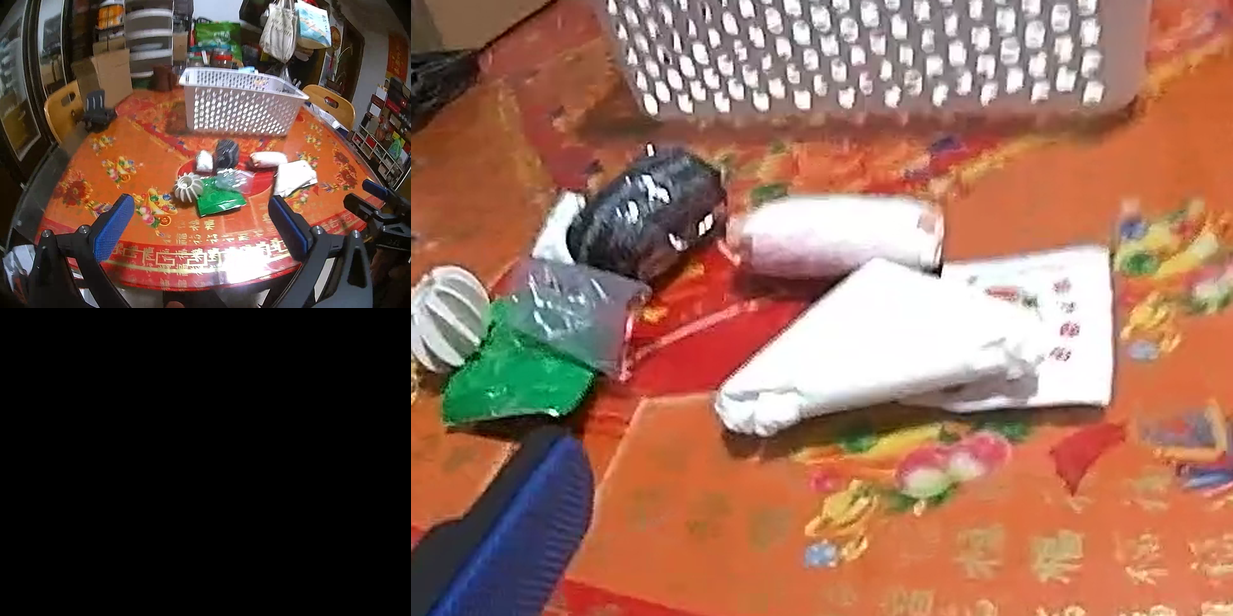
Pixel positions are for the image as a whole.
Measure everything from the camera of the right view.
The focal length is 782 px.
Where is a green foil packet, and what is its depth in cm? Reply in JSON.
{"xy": [510, 381], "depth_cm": 24.9}
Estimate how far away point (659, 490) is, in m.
0.224
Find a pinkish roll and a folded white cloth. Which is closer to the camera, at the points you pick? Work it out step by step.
Pinkish roll: at (834, 235), depth ≈ 27.3 cm
Folded white cloth: at (918, 349), depth ≈ 22.6 cm
Compare the depths: 22.6 < 27.3
Closer to the camera: folded white cloth
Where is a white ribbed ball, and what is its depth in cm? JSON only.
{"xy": [444, 317], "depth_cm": 26.0}
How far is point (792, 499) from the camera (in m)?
0.216
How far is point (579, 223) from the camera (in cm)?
27.5
